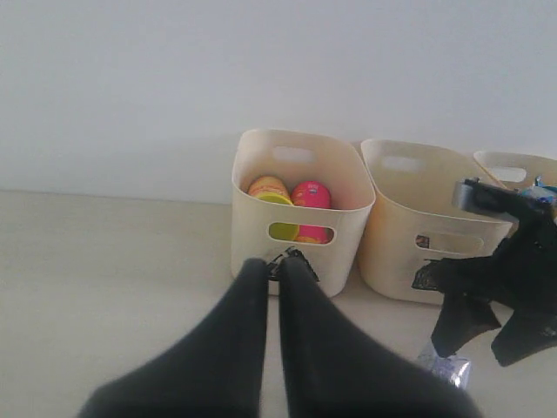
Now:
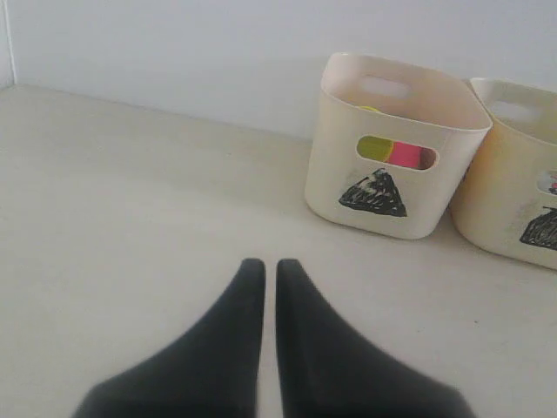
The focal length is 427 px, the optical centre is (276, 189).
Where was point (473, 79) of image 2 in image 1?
[363, 143]
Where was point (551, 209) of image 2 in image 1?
[430, 260]
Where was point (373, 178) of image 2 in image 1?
[286, 255]
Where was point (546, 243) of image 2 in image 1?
[433, 286]
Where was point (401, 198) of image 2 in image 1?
[312, 268]
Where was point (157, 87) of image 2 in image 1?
[80, 172]
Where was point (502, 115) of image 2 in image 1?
[393, 167]
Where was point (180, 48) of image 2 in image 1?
[99, 136]
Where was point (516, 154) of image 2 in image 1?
[397, 220]
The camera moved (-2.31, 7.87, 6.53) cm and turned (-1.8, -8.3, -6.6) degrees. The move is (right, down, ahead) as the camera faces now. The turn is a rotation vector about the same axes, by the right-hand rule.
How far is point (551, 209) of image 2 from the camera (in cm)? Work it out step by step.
In image 1: (430, 260)
Lens distortion: small
Without the rotation = (430, 260) rotated by (1.8, 8.3, 6.6) degrees = (494, 272)
Parallax in y = 272 - 209 = 63 px
Pixels from centre = 272 - 189 = 83 px
Depth = (focal length · move down - pixels from centre · move ahead) / parallax = (427 · 7.87 - 83 · 6.53) / 63 = (3360.49 - 541.99) / 63 = 2818.5 / 63 = 44.7 cm
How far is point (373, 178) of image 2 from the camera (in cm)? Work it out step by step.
In image 1: (286, 255)
Lens distortion: small
Without the rotation = (286, 255) rotated by (1.8, 8.3, 6.6) degrees = (341, 246)
Parallax in y = 246 - 178 = 68 px
Pixels from centre = 246 - 189 = 57 px
Depth = (focal length · move down - pixels from centre · move ahead) / parallax = (427 · 7.87 - 57 · 6.53) / 68 = (3360.49 - 372.21) / 68 = 2988.28 / 68 = 43.9 cm
